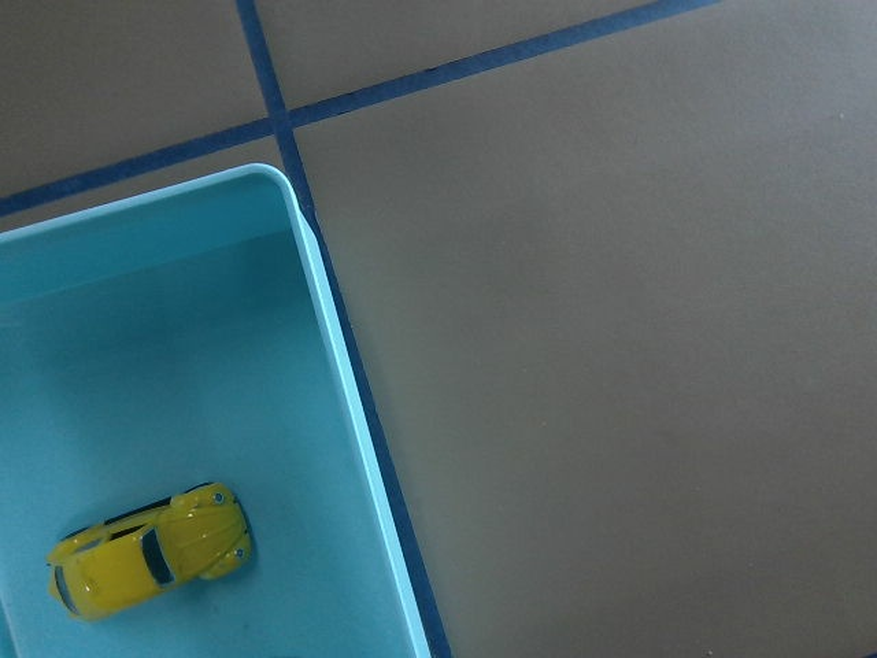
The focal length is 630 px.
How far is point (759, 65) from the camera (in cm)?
36.5
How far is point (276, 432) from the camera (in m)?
0.36
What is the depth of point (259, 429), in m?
0.36
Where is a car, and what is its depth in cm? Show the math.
Position in the image: (111, 565)
Edge pixels: (131, 511), (161, 592)
Apparent size = √((161 - 131)² + (592 - 511)²) = 86 px
Actual size ≈ 4.8 cm
Depth = focal length × actual size / apparent size = 630 × 4.8 / 86 = 35.2 cm
